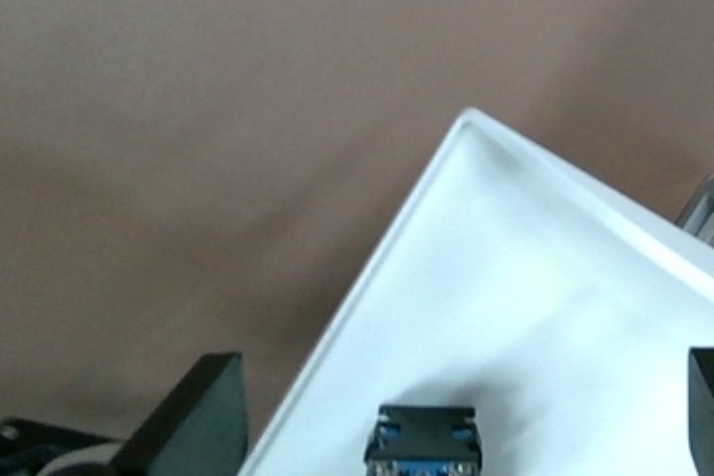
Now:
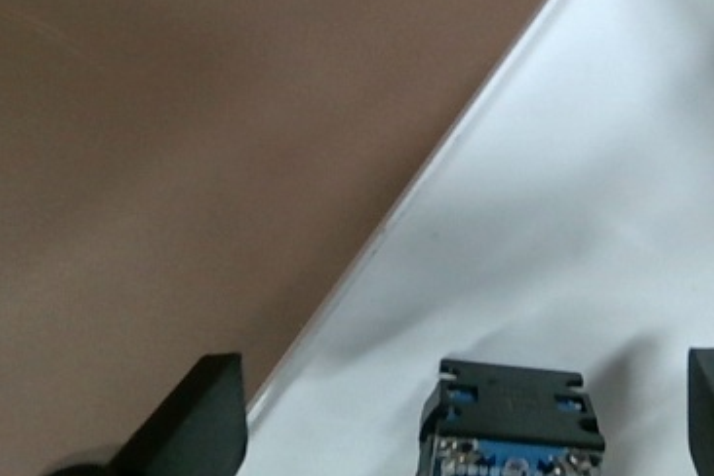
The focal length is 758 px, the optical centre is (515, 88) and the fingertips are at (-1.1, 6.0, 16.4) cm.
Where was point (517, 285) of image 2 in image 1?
[424, 355]
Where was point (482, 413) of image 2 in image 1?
[401, 442]
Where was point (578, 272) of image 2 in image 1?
[463, 343]
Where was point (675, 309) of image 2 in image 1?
[530, 365]
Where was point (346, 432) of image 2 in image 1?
[320, 457]
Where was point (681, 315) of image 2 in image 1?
[534, 369]
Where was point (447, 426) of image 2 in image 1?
[378, 453]
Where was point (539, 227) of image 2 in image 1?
[435, 315]
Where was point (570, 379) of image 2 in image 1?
[466, 412]
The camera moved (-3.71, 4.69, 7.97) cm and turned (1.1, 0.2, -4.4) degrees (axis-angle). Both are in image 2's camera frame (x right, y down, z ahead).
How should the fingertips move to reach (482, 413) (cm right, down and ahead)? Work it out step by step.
Match in image 1: (401, 442)
Lens distortion: small
Corrected for the turn = (401, 442) rotated by (-1.1, -0.2, 4.4) degrees = (370, 450)
Shift in x = 370 - 482 = -112 px
Pixels from centre = 370 - 515 = -145 px
Depth = (focal length * move right - pixels from centre * move ahead) / shift = (758 * (-3.71) - (-145) * 7.97) / (-112) = (-2812.18 - (-1155.65)) / (-112) = -1656.53 / (-112) = 14.8 cm
Right of the camera = (x - centre x) * depth / focal length = (482 - 515) * 14.8 / 758 = -0.6 cm
Down from the camera = (y - centre y) * depth / focal length = (413 - 88) * 14.8 / 758 = 6.3 cm
Offset = (right, down, depth) - fingertips = (-0.6, 6.3, 14.8) - (-1.1, 6.0, 16.4) = (0.5, 0.3, -1.6) cm
Between the fingers? yes
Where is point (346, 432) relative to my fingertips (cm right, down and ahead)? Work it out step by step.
Match in image 1: (320, 457)
Lens distortion: small
Corrected for the turn = (320, 457) rotated by (-1.1, -0.2, 4.4) degrees = (287, 459)
Shift in x = 287 - 346 = -59 px
Pixels from centre = 287 - 515 = -228 px
Depth = (focal length * move right - pixels from centre * move ahead) / shift = (758 * (-3.71) - (-228) * 7.97) / (-59) = (-2812.18 - (-1817.16)) / (-59) = -995.02 / (-59) = 16.9 cm
Right of the camera = (x - centre x) * depth / focal length = (346 - 515) * 16.9 / 758 = -3.8 cm
Down from the camera = (y - centre y) * depth / focal length = (432 - 88) * 16.9 / 758 = 7.7 cm
Offset = (right, down, depth) - fingertips = (-3.8, 7.7, 16.9) - (-1.1, 6.0, 16.4) = (-2.7, 1.7, 0.5) cm
Between the fingers? maybe
